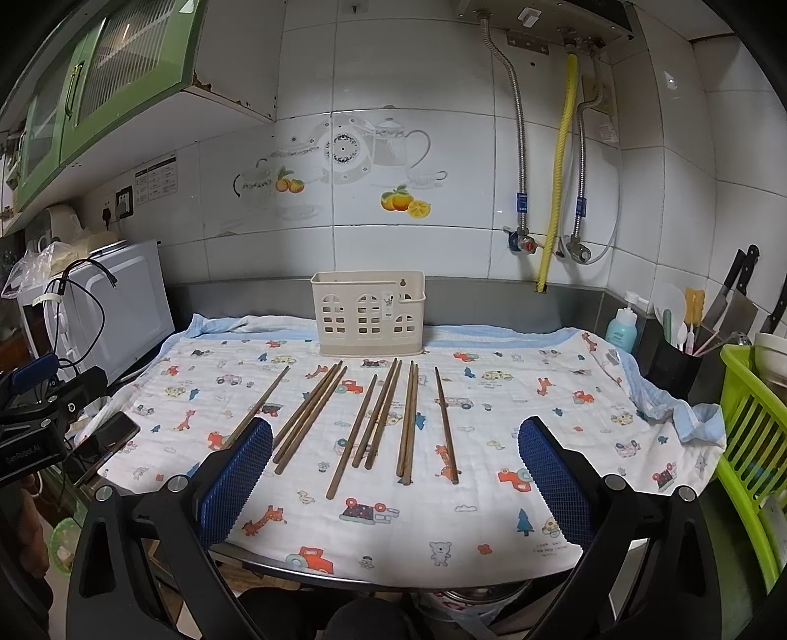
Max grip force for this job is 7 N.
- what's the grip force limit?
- 7 N
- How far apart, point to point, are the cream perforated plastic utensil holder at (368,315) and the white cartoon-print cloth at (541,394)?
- The cream perforated plastic utensil holder at (368,315) and the white cartoon-print cloth at (541,394) sit about 31.7 centimeters from each other.
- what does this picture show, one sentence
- A gripper's view of wooden chopsticks spread on a patterned cloth in a kitchen, with an empty-looking plastic holder behind them.
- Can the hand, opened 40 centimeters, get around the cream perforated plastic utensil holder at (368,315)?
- Yep.
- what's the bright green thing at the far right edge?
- a plastic basket
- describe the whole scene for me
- A tiled kitchen corner with a counter covered by a cartoon-print cloth, with loose brown chopsticks laid out in front of a cream plastic holder. A green-framed cabinet and a white appliance are on the left, and a green basket and a black holder with knives and utensils are on the right. Two black gripper jaws with blue textured pads reach in from the bottom.
